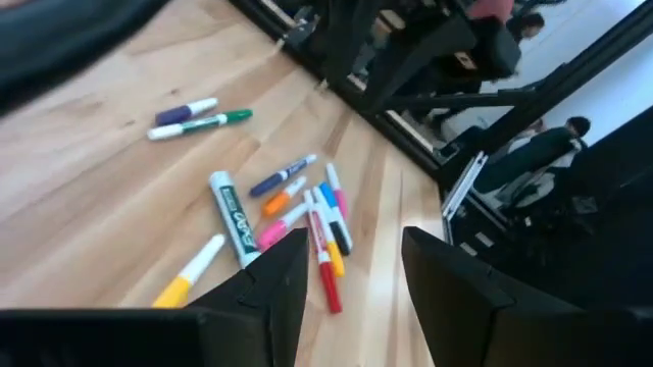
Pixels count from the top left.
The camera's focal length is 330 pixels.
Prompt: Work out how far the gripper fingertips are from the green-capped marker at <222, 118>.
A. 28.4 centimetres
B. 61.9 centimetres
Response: A.

